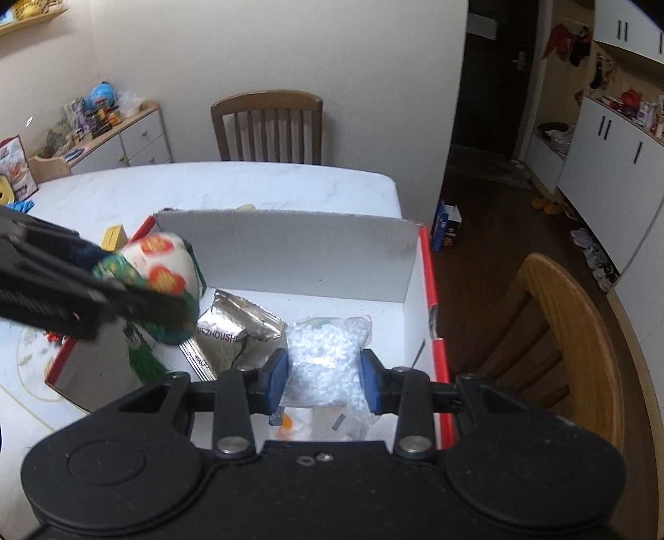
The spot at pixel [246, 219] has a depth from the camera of 29 centimetres.
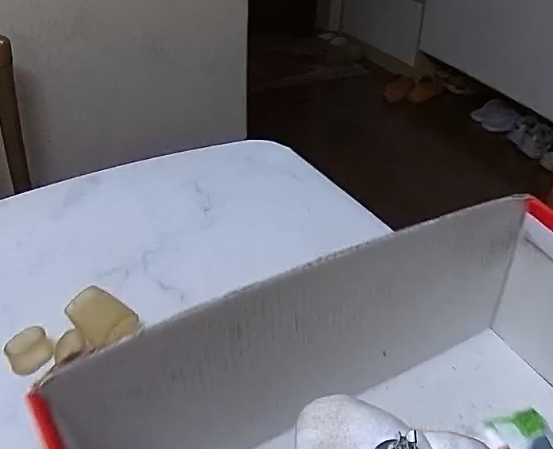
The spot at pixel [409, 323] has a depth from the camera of 33 centimetres.
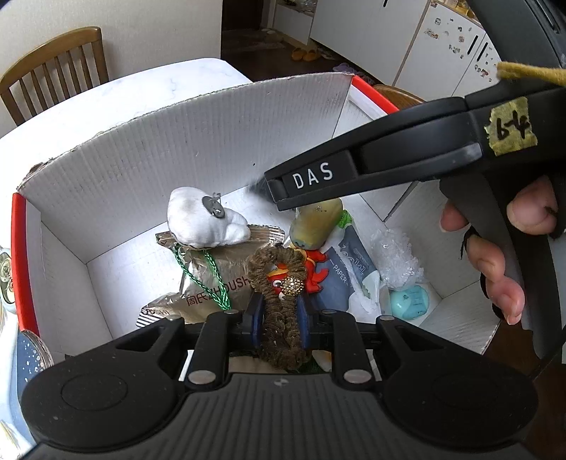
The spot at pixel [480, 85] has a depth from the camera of 101 centimetres.
